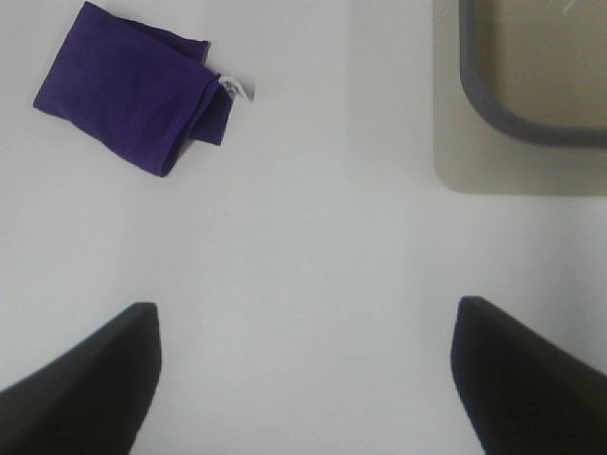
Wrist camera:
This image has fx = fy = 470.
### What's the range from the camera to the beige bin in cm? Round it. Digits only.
37

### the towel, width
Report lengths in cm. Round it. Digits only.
20

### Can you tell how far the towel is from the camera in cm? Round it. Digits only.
49

